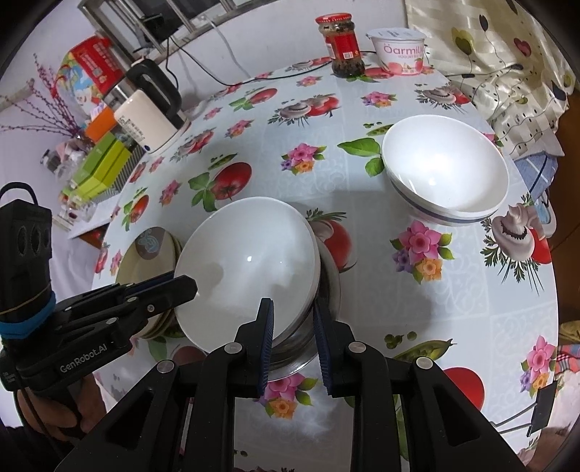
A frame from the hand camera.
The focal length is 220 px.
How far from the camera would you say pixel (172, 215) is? 12.4 inches
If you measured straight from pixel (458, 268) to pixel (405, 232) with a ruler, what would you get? 2.3 inches
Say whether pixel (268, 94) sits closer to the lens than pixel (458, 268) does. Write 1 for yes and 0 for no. 0
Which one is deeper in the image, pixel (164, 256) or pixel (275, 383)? Pixel (164, 256)
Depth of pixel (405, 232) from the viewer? 7.0 inches
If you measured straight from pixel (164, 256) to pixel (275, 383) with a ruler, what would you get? 7.5 inches
